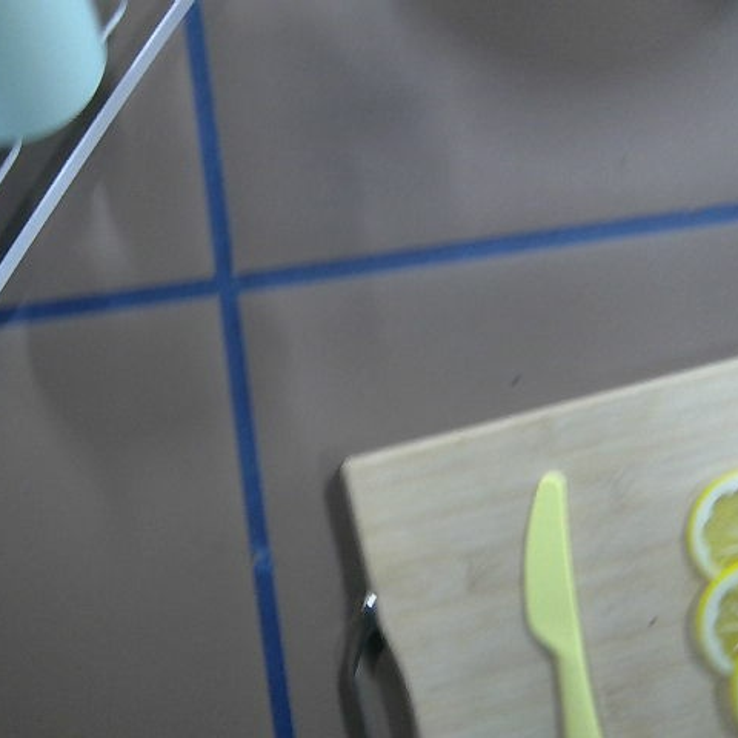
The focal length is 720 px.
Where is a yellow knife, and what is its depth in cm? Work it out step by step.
Location: (549, 588)
Edges: (526, 611), (578, 604)
Apparent span = √((578 - 526)² + (611 - 604)²) = 52 px
Real span ≈ 2.4 cm
Depth = focal length × real span / apparent span = 720 × 2.4 / 52 = 33.2 cm
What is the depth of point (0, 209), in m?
0.35
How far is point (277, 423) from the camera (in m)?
0.35
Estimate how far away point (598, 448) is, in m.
0.34
